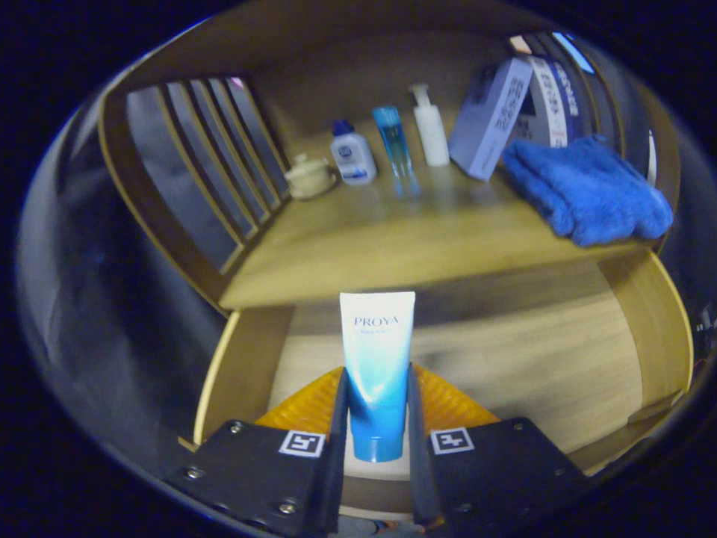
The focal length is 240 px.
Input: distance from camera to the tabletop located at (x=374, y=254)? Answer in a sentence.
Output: I'd estimate 23.9 centimetres.
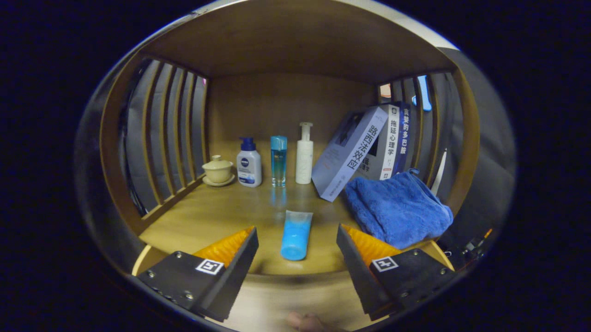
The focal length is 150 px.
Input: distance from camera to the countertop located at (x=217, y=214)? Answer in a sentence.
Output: I'd estimate 23.8 centimetres.
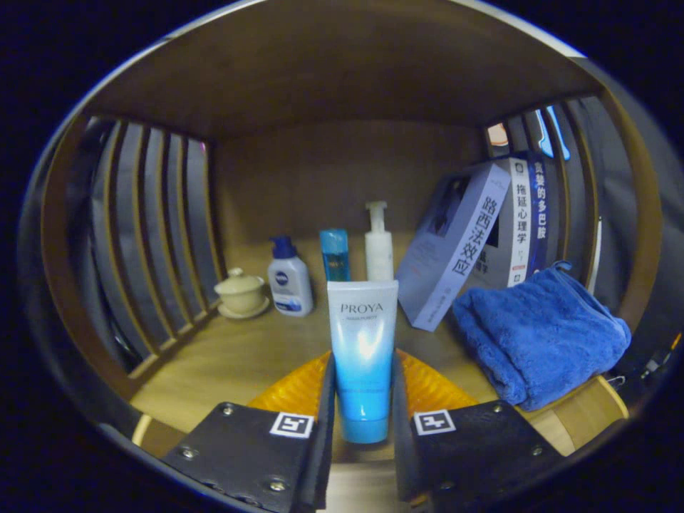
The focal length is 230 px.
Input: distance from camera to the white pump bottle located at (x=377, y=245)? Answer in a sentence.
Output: I'd estimate 34.9 centimetres.
